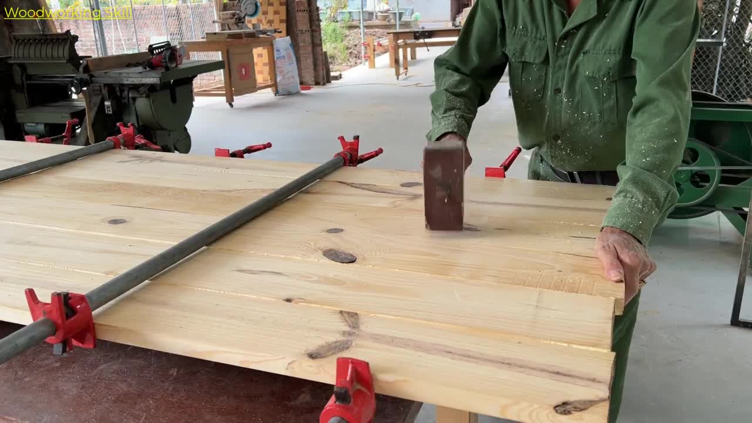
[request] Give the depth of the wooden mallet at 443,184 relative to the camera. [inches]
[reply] About 58.5 in.
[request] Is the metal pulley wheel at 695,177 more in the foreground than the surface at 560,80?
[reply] No.
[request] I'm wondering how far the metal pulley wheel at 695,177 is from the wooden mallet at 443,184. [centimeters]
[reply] Close to 177.6 cm.
